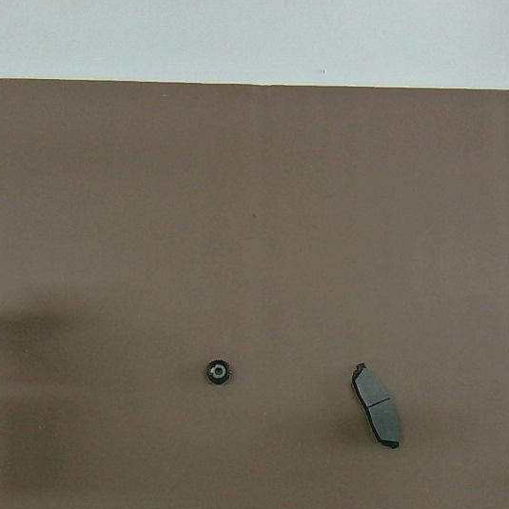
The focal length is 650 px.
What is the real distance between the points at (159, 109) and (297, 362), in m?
0.41
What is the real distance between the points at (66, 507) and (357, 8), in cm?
81.7
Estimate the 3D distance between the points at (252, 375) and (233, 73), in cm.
43.3
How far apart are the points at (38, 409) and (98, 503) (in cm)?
14.7
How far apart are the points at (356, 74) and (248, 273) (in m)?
0.33
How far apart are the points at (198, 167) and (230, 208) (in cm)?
7.8
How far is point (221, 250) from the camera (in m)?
0.90
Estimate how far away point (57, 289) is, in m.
0.89
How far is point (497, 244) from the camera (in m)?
0.90
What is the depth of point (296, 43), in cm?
94.1
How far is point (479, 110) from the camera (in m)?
0.93
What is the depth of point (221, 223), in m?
0.90
